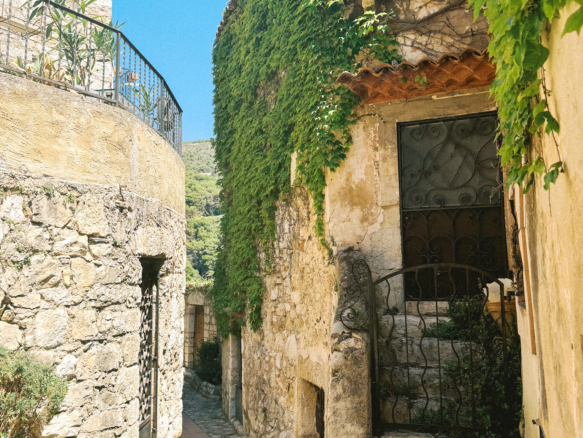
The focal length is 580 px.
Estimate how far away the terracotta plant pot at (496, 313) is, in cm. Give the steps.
Edge pixels: (485, 307), (515, 307)
True size ≈ 26.2 cm
Size in the image = 515 - 485 = 30 px
Distance = focal length * true size / size in the image = 580 * 26.2 / 30 = 506.5 cm
